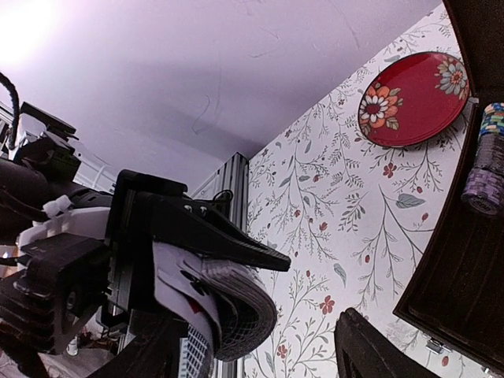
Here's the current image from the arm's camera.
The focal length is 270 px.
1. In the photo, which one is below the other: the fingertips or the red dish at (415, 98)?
The fingertips.
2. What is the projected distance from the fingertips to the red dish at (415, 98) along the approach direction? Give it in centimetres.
23.4 centimetres.
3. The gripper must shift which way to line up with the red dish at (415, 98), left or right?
Right.
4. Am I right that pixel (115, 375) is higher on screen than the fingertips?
No.
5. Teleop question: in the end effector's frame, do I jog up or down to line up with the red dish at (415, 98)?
Up.
